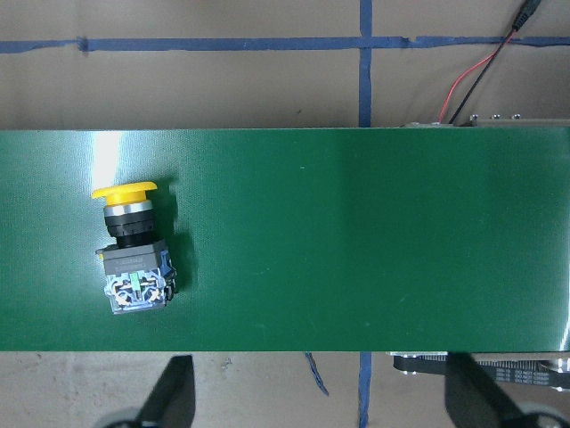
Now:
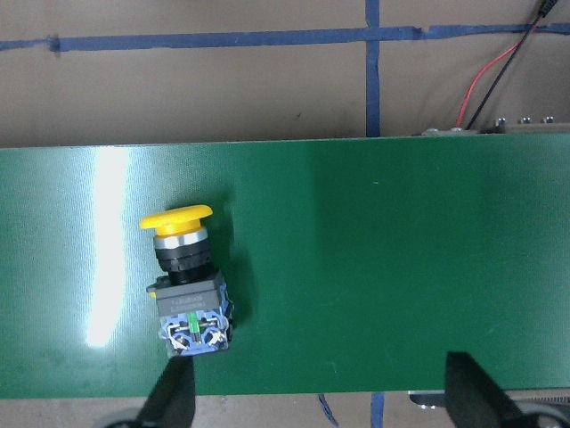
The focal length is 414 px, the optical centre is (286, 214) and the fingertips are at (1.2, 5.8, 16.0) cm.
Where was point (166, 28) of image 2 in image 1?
[182, 32]
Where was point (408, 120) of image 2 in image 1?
[396, 118]
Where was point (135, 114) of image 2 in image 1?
[151, 107]
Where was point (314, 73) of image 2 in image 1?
[313, 75]
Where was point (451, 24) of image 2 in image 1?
[435, 35]
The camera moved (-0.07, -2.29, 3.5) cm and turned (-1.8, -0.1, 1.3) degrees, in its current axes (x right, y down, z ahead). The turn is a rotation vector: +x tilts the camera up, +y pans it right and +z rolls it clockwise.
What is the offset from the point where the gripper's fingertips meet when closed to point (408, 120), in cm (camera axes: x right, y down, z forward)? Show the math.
Match in image 1: (396, 118)
Lens distortion: small
With the camera's turn undone = (396, 118) rotated by (1.8, 0.1, -1.3) degrees = (395, 102)
Disparity in y = 102 − 120 = -18 px
Pixels from centre = 102 − 214 = -112 px
Depth = (focal length × move down − pixels from centre × move ahead) / disparity = (414 × (-2.29) − (-112) × 3.5) / (-18) = (-948.06 − (-392)) / (-18) = -556.06 / (-18) = 30.9 cm
Right of the camera = (x − centre x) × depth / focal length = (408 − 286) × 30.9 / 414 = 9.1 cm
Down from the camera = (y − centre y) × depth / focal length = (120 − 214) × 30.9 / 414 = -7.0 cm
From the fingertips = (right, down, depth) − fingertips = (9.1, -7.0, 30.9) − (1.2, 5.8, 16.0) = (7.9, -12.8, 14.9) cm
Would the fingertips close on that exact spot? no
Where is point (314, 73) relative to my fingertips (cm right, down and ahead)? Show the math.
Match in image 1: (313, 75)
Lens distortion: small
With the camera's turn undone = (313, 75) rotated by (1.8, 0.1, -1.3) degrees = (311, 60)
Disparity in y = 60 − 73 = -13 px
Pixels from centre = 60 − 214 = -154 px
Depth = (focal length × move down − pixels from centre × move ahead) / disparity = (414 × (-2.29) − (-154) × 3.5) / (-13) = (-948.06 − (-539)) / (-13) = -409.06 / (-13) = 31.5 cm
Right of the camera = (x − centre x) × depth / focal length = (314 − 286) × 31.5 / 414 = 2.1 cm
Down from the camera = (y − centre y) × depth / focal length = (73 − 214) × 31.5 / 414 = -10.7 cm
From the fingertips = (right, down, depth) − fingertips = (2.1, -10.7, 31.5) − (1.2, 5.8, 16.0) = (0.9, -16.5, 15.5) cm
Would the fingertips close on that exact spot? no
